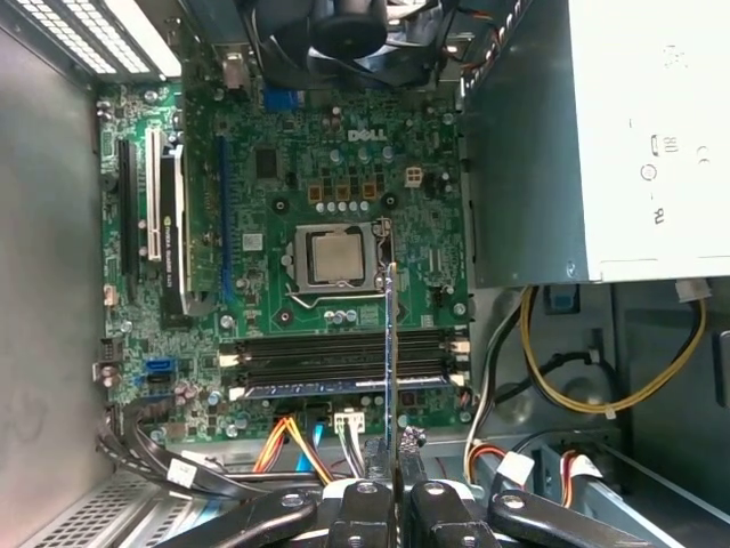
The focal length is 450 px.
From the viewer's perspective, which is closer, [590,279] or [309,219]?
[590,279]

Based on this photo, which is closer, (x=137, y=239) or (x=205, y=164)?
(x=205, y=164)

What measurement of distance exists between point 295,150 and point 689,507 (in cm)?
29.8

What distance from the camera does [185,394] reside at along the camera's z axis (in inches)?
11.33

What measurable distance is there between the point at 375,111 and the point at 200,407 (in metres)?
0.232

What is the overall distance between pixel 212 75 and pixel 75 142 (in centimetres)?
9.5

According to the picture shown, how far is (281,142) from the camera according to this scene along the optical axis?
30.8cm

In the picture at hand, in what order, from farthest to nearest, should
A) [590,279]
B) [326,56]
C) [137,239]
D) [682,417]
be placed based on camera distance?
1. [137,239]
2. [682,417]
3. [326,56]
4. [590,279]

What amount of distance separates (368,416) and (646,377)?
0.592 feet

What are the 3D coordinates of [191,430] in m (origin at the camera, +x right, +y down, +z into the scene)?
(-0.113, 0.099, 0.295)

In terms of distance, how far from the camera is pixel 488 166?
11.01 inches

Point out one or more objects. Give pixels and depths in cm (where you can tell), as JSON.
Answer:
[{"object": "ram", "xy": [390, 355]}, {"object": "processor", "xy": [339, 254], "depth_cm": 30.1}, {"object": "long black memory sockets", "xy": [343, 360], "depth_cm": 29.9}]

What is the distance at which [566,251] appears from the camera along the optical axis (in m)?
0.186

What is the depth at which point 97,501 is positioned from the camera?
0.259m

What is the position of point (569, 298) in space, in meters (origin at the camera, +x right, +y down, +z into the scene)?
(0.147, 0.013, 0.321)

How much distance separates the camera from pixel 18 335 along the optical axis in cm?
22.5

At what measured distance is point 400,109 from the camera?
312mm

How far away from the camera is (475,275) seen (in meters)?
0.319
